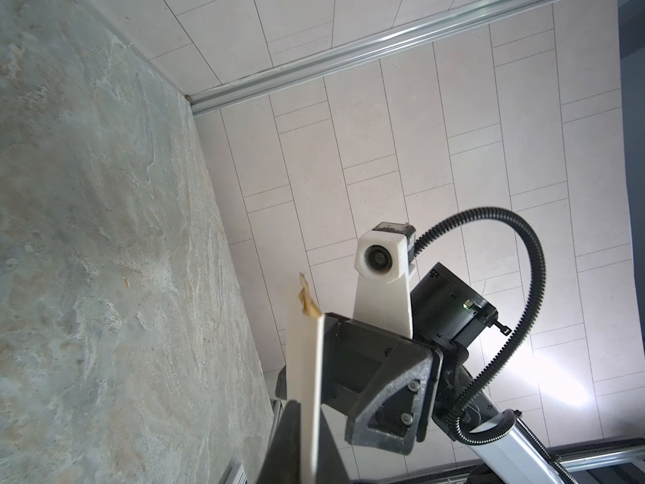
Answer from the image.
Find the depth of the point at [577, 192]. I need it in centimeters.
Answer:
70.1 centimeters
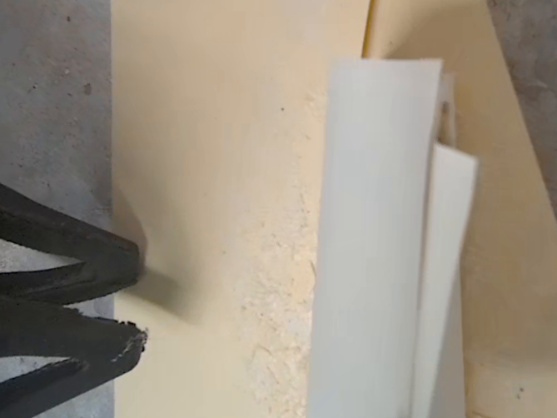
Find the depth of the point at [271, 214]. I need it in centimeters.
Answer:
17.5 centimeters
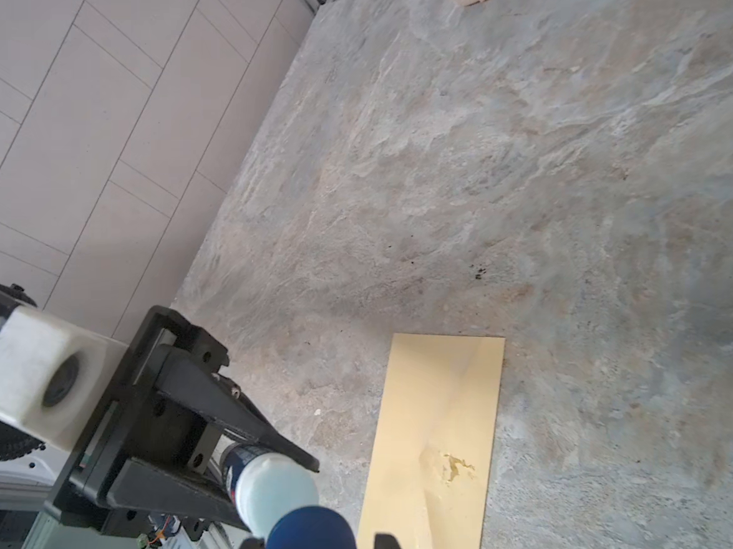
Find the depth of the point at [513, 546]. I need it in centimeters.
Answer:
31.5 centimeters
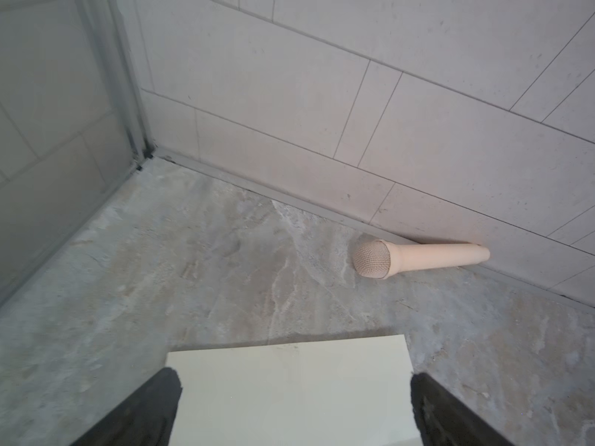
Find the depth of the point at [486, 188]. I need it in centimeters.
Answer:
35.2 centimeters
